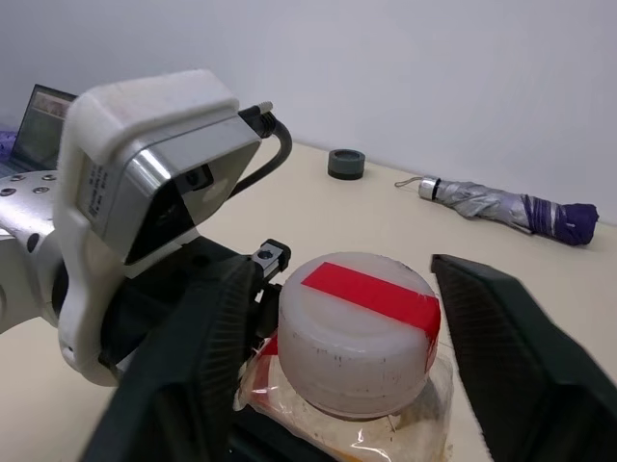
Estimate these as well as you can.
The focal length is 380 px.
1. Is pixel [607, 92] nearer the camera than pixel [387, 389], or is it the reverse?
pixel [387, 389]
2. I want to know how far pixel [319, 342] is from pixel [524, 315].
4.4 cm
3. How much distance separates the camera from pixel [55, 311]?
15.8 cm
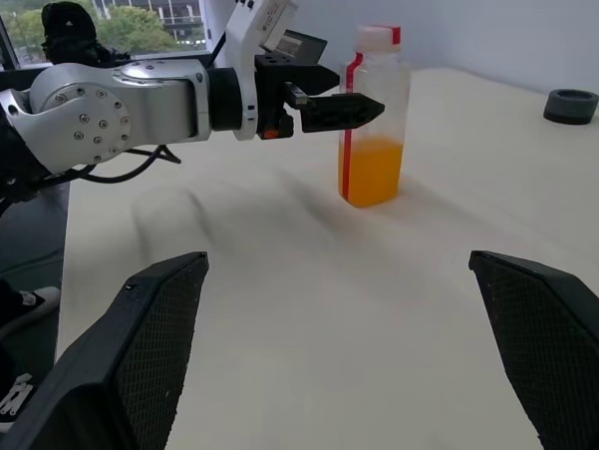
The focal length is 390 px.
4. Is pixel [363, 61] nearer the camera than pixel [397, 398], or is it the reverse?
pixel [397, 398]
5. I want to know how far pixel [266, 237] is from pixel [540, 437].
28.7 cm
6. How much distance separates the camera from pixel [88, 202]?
42.0 cm
